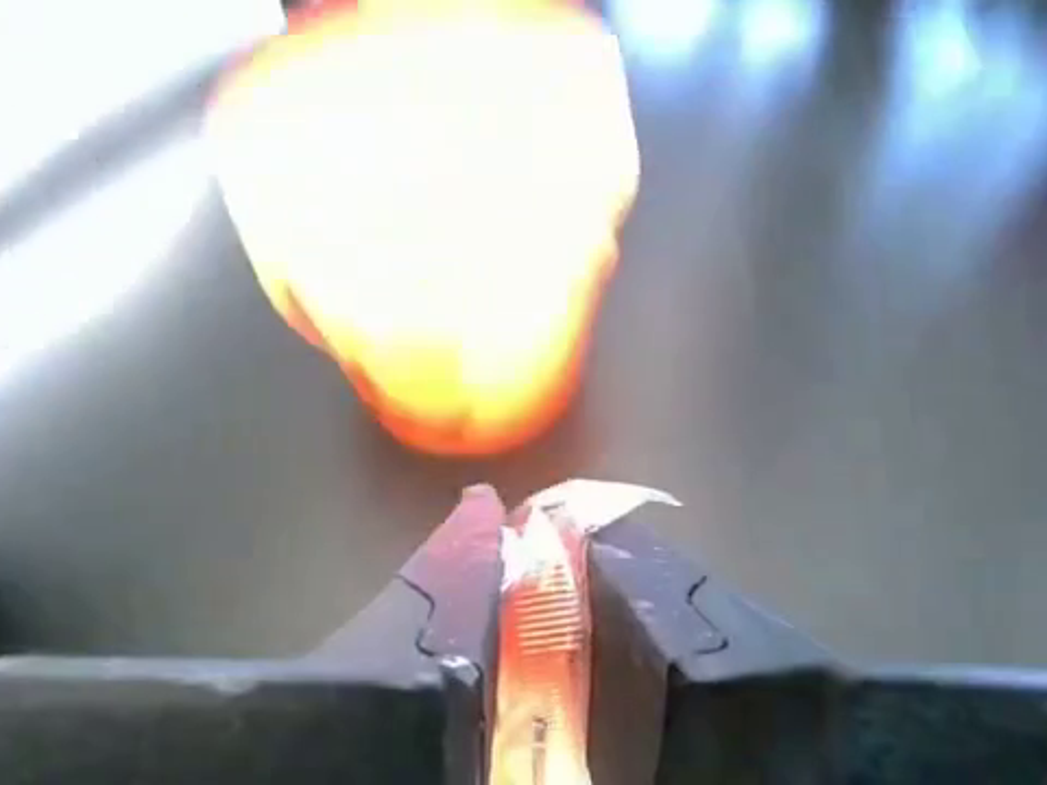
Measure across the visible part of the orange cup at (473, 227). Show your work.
Real span ≈ 12.7 cm
Endpoints: (236, 227), (616, 227)
Apparent span = 616 − 236 = 380 px
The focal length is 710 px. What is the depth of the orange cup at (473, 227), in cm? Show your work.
Depth = focal length × real span ÷ apparent span = 710 × 12.7 ÷ 380 = 23.7 cm
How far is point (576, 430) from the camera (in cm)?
30.1
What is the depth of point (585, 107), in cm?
24.6
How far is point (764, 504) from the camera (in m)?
0.274
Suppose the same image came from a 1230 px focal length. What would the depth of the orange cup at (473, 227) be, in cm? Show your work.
Depth = focal length × real span ÷ apparent span = 1230 × 12.7 ÷ 380 = 41.1 cm
